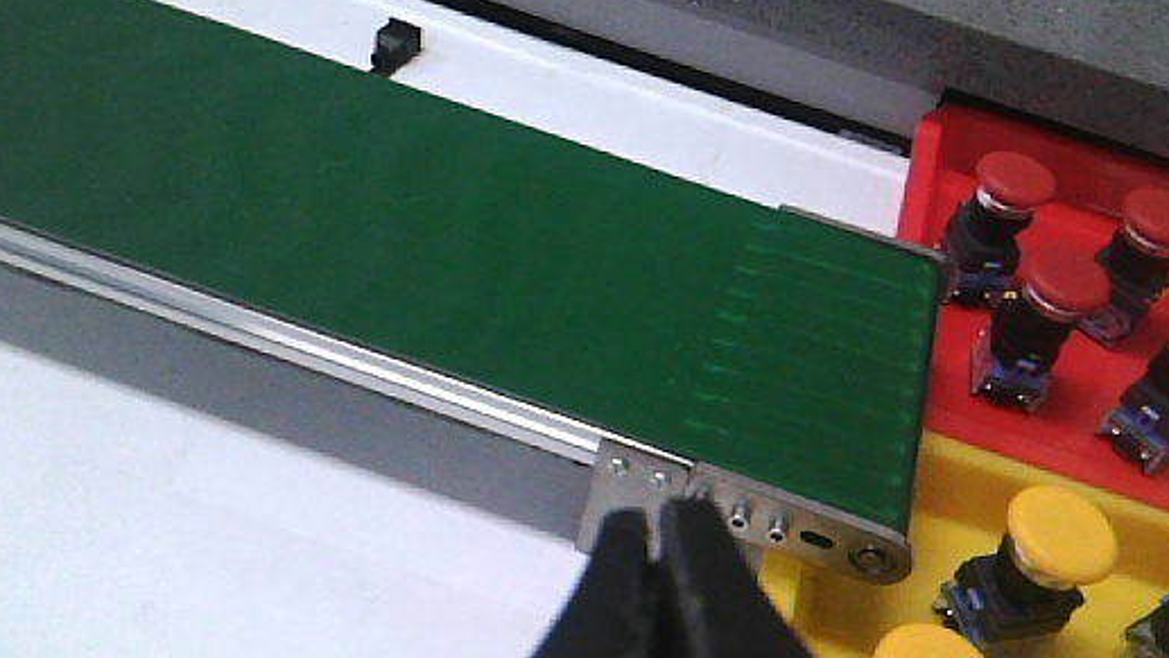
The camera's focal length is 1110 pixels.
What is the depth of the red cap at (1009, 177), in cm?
50.5
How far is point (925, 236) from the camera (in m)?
0.578
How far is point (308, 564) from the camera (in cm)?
40.7
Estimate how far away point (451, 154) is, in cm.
47.6
